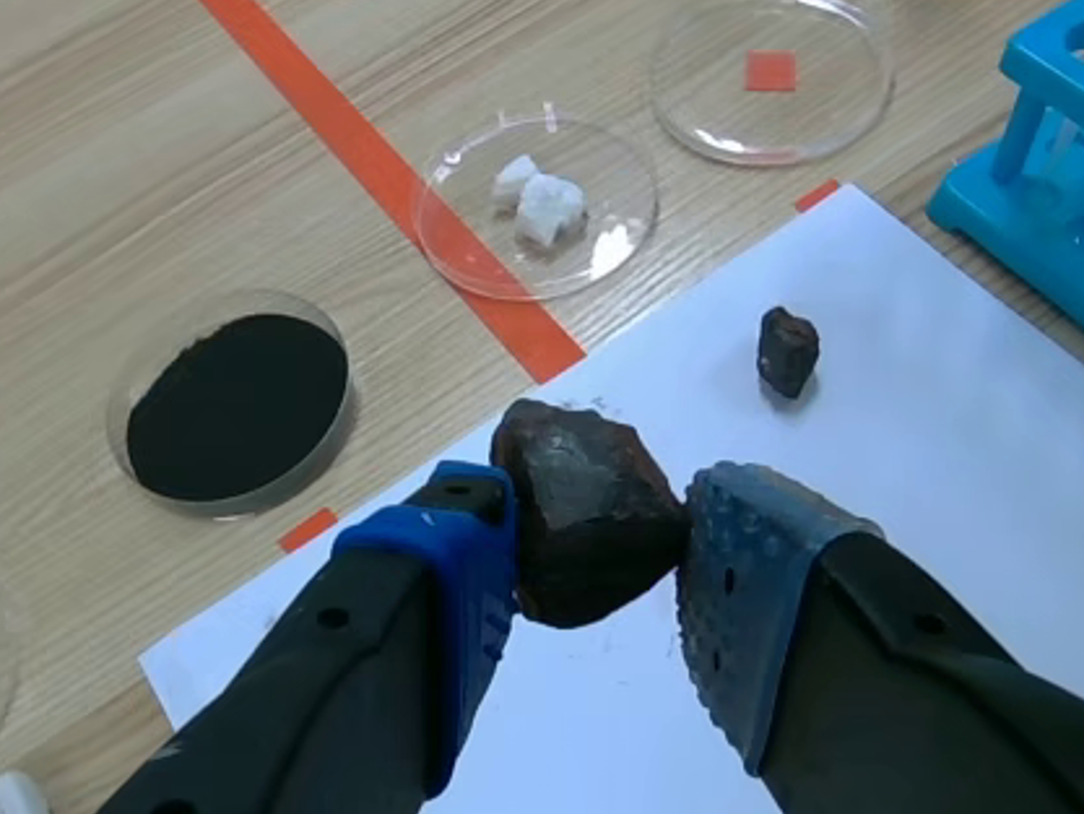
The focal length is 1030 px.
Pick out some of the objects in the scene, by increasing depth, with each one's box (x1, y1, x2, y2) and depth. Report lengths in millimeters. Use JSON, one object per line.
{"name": "black powder", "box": [127, 315, 348, 502], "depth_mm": 364}
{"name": "clear petri dish", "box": [107, 291, 354, 520], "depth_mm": 365}
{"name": "white eraser block", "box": [515, 174, 585, 250], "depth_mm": 370}
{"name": "white eraser block", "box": [491, 156, 538, 213], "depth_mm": 381}
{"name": "clear petri dish", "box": [416, 104, 658, 302], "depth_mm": 384}

